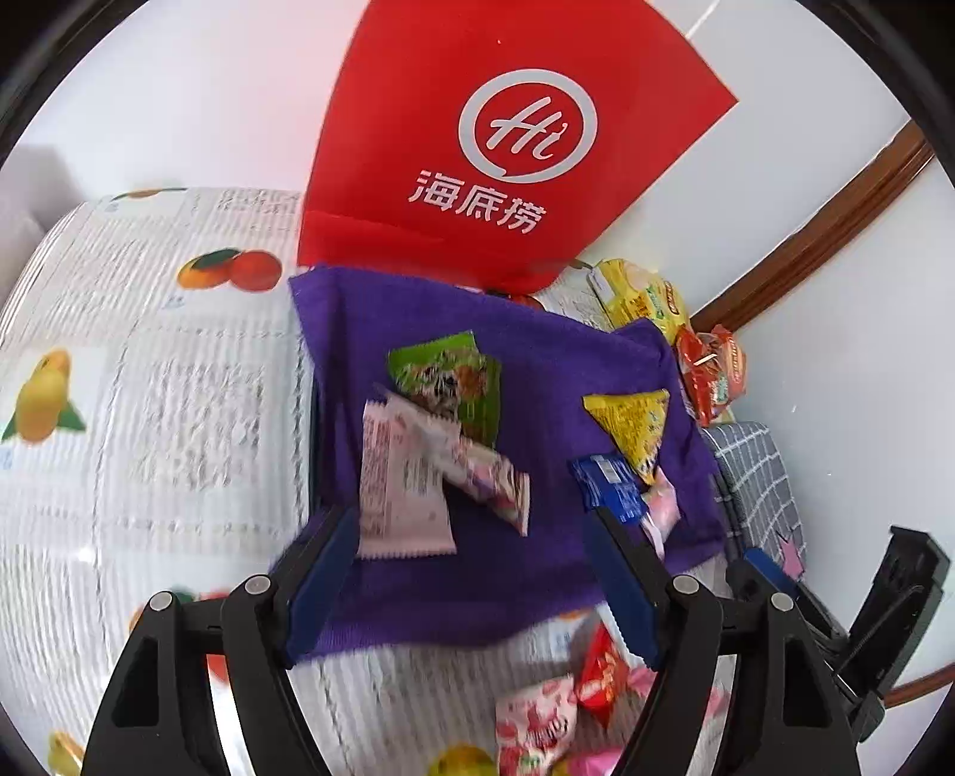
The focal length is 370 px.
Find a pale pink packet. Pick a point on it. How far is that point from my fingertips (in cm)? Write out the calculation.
Where the fingertips would meet: at (470, 511), depth: about 13.1 cm
Pale pink packet: at (406, 521), depth: about 17.8 cm
Ahead = object depth - fingertip depth = 17.8 - 13.1 = 4.7 cm
Right of the fingertips: about -3.2 cm
Down from the fingertips: about 1.8 cm
Distance = sqrt(ahead^2 + right^2 + down^2) = sqrt(4.7^2 + (-3.2)^2 + 1.8^2) = 6.0 cm
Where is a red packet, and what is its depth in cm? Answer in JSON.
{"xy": [604, 672], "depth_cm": 17.0}
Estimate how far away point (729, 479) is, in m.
0.324
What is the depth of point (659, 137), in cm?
16.7
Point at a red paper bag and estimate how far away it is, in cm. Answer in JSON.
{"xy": [489, 135], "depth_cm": 16.8}
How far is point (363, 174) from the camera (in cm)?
18.1
